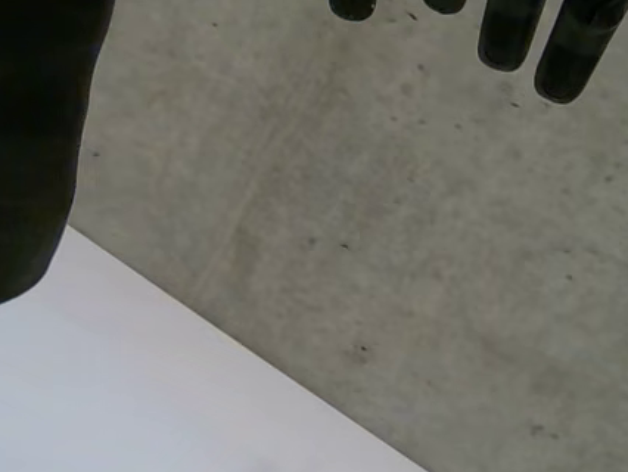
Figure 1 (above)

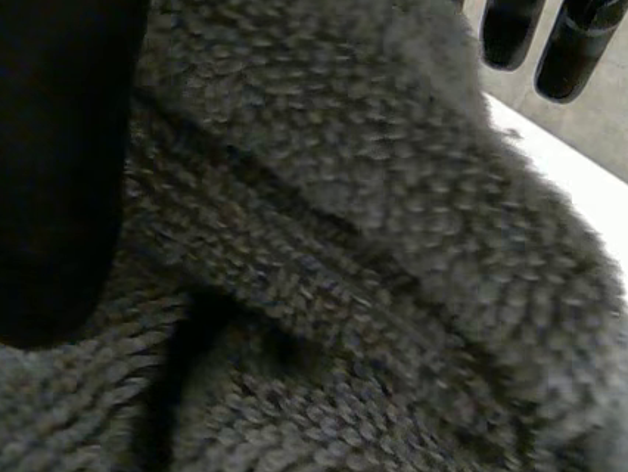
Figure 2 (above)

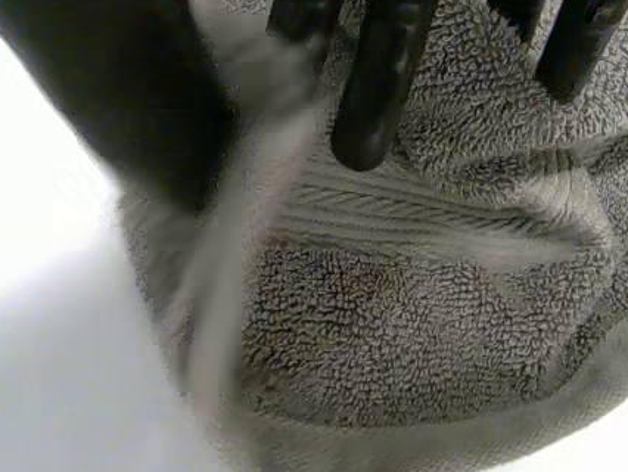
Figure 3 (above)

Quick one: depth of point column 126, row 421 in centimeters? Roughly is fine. approximately 28 centimeters
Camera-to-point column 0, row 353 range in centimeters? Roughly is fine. approximately 28 centimeters
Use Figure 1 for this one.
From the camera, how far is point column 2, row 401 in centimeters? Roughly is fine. approximately 47 centimeters
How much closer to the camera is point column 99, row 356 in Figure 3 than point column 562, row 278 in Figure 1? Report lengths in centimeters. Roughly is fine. 31 centimeters
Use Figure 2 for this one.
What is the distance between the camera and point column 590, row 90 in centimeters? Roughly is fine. approximately 55 centimeters
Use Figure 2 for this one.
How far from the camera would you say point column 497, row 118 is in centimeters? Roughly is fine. approximately 57 centimeters
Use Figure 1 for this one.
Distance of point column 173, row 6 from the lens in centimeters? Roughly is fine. approximately 72 centimeters
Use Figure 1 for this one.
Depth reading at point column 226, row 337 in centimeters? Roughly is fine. approximately 70 centimeters
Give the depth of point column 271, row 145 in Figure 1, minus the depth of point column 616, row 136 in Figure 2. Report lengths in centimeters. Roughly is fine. 15 centimeters
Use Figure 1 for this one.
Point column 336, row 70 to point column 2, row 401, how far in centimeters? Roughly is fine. approximately 46 centimeters
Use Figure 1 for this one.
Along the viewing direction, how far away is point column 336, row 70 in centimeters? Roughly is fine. approximately 66 centimeters
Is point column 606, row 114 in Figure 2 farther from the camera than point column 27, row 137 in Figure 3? yes
